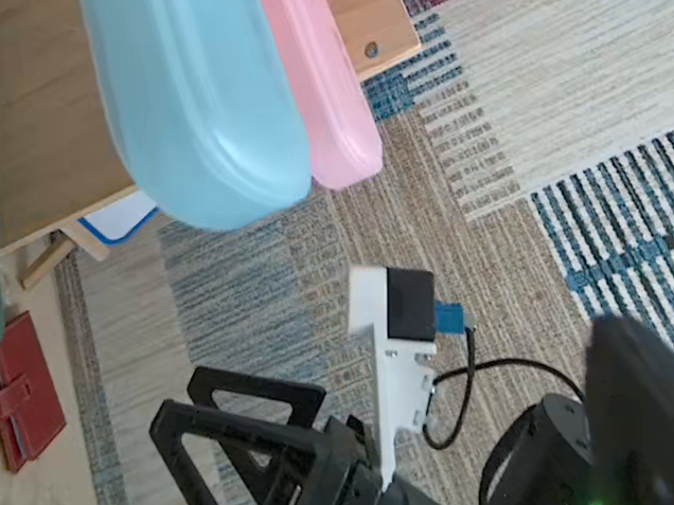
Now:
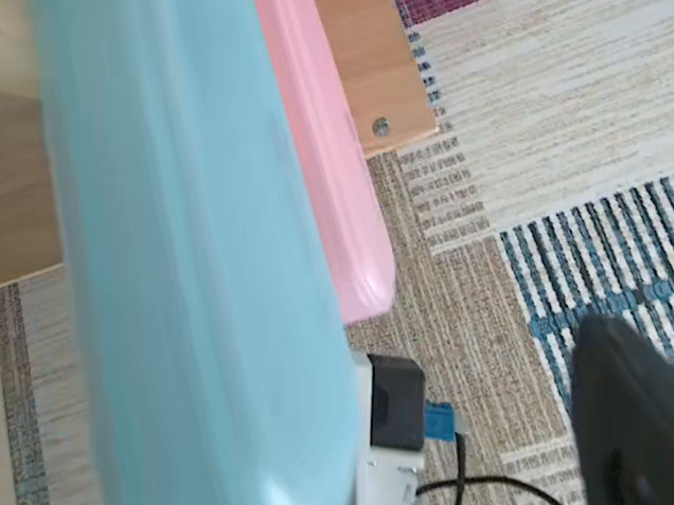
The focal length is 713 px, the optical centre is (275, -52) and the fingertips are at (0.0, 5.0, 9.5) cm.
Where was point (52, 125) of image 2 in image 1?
out of view
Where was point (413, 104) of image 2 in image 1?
[401, 27]
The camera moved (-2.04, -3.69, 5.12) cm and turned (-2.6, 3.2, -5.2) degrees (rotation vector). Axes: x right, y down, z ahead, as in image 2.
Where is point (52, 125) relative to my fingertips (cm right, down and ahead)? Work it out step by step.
In image 1: out of view, so can't triangulate
Estimated depth ≈ 9.9 cm
Right of the camera ≈ -3.1 cm
Down from the camera ≈ 2.3 cm
From the fingertips = (right, down, depth) − fingertips = (-3.1, 2.3, 9.9) − (0.0, 5.0, 9.5) = (-3.1, -2.7, 0.4) cm
Is that point where the fingertips would close? no
